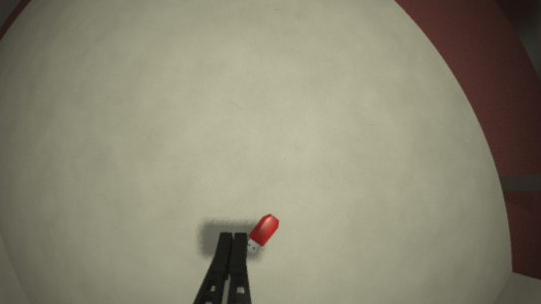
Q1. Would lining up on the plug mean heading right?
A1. yes

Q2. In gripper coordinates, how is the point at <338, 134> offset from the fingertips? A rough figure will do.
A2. right 92 mm, up 20 mm, forward 121 mm

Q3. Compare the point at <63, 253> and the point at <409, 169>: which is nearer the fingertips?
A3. the point at <409, 169>

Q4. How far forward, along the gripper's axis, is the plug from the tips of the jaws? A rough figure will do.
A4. about 66 mm

